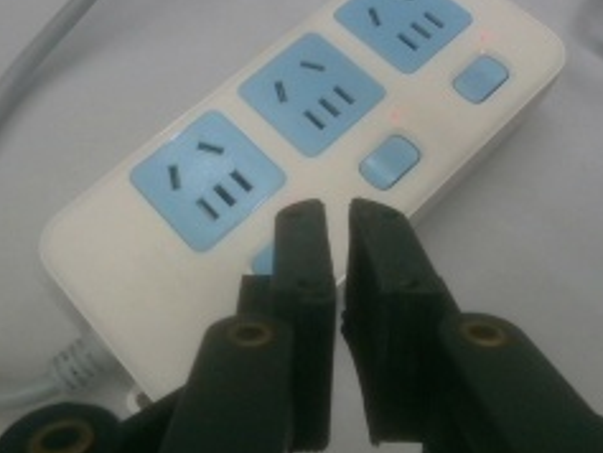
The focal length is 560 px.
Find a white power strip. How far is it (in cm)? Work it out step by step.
Pixel: (372, 105)
Edges: (95, 327), (510, 3)
Apparent size = sqrt((510 - 95)^2 + (327 - 3)^2) = 526 px
Real size ≈ 16.5 cm
Distance from the camera = focal length * real size / apparent size = 560 * 16.5 / 526 = 17.6 cm
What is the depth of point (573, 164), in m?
0.194
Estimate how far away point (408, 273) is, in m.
0.078
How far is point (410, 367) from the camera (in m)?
0.075
